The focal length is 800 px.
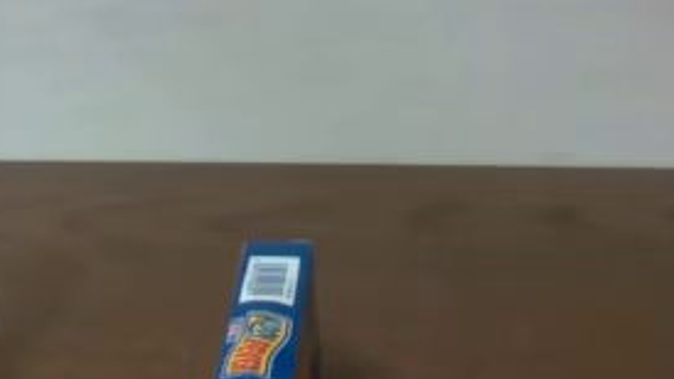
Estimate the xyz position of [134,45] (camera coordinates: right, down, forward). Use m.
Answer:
(-0.151, -0.105, 0.589)

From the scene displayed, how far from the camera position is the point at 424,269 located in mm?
480

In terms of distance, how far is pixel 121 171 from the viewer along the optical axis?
0.619 metres

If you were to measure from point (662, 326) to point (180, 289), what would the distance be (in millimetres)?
262

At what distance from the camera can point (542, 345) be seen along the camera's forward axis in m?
0.413

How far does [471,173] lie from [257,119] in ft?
0.536

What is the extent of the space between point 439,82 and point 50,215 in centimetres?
29.1

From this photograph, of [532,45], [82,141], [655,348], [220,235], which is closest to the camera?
[655,348]

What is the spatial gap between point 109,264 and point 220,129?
165 mm

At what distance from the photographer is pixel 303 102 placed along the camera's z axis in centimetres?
59.9

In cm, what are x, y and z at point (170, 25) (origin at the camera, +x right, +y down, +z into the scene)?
(-12.1, -11.7, 58.0)

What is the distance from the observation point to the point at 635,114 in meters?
0.590

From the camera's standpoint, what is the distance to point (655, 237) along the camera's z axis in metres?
0.516

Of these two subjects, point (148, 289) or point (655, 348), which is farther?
point (148, 289)

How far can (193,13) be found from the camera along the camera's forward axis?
1.890ft

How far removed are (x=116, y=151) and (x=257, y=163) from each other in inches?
4.45

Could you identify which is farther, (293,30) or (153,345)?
(293,30)

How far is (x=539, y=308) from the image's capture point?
1.456 ft

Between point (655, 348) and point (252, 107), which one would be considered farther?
point (252, 107)

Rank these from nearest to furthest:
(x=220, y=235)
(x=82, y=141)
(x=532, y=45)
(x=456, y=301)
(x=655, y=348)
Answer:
(x=655, y=348), (x=456, y=301), (x=220, y=235), (x=532, y=45), (x=82, y=141)

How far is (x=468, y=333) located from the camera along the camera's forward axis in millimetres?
422

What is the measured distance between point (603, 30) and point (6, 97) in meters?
0.440

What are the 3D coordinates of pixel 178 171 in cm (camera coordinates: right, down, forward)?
(-12.5, -1.4, 61.8)
